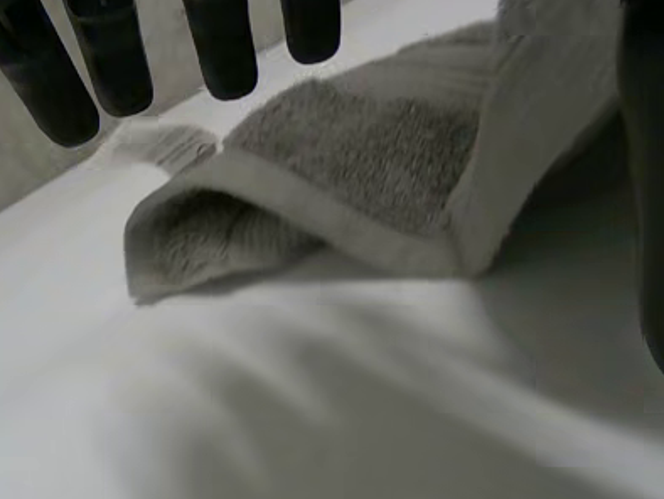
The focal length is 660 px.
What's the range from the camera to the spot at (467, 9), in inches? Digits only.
25.9

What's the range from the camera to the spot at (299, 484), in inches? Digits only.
8.9

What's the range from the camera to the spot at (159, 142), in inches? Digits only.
24.9

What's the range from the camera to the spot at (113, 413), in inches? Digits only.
12.0

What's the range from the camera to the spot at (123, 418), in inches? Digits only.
11.7

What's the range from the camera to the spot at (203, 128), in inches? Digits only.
24.8

